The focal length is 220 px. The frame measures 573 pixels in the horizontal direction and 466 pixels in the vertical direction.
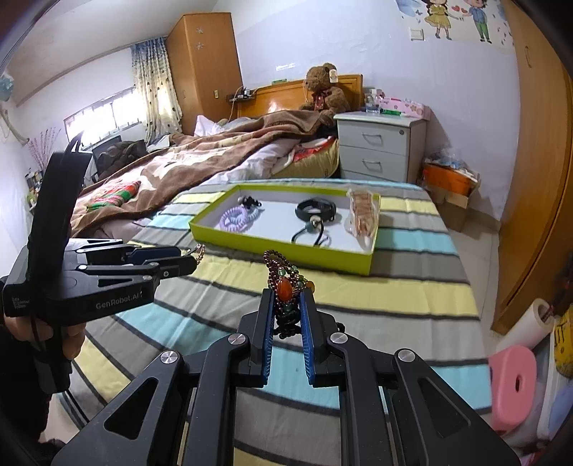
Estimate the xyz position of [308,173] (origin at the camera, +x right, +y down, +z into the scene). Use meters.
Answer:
(0.114, -0.331, 1.049)

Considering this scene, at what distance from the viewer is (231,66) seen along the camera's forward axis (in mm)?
1802

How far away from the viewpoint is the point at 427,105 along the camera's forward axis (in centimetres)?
93.8

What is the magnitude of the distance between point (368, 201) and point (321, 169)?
0.87m

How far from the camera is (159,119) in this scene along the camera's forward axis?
2165 millimetres

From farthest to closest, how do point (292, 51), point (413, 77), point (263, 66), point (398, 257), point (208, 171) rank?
point (263, 66)
point (292, 51)
point (413, 77)
point (208, 171)
point (398, 257)

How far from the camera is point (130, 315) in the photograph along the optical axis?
0.754 feet

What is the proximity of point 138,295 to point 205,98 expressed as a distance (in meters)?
2.39

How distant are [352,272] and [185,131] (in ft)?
9.53

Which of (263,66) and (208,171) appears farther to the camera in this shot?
(263,66)

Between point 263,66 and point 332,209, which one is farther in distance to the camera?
point 263,66

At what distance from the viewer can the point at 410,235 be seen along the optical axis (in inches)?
11.25

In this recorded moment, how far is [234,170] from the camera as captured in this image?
778 mm

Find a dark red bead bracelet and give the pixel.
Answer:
(285,286)

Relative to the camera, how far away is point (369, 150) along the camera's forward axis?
968mm

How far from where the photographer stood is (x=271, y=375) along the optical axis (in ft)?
0.55

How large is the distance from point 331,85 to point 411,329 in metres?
1.37

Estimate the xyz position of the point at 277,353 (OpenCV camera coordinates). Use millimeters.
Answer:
(-7, 103, 184)
